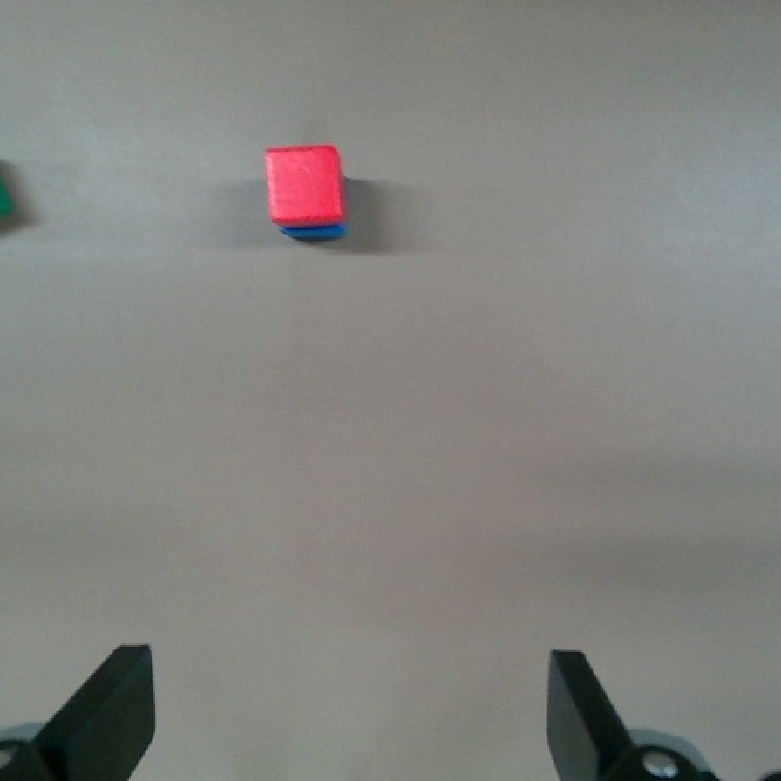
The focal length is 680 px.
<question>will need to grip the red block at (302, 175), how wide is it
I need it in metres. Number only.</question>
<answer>0.051</answer>
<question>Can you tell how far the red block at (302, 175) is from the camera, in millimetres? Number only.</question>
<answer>466</answer>
